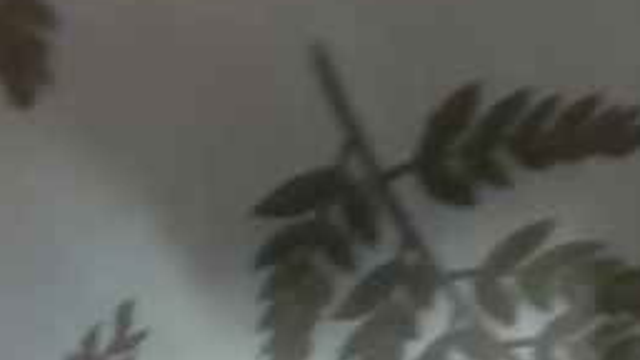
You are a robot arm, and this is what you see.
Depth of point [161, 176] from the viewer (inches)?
5.9
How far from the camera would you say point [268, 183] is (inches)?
6.1
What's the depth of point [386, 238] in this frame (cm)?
16.0
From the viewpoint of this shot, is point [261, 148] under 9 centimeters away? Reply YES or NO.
NO
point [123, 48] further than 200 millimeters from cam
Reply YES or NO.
NO
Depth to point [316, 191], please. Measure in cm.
15.6
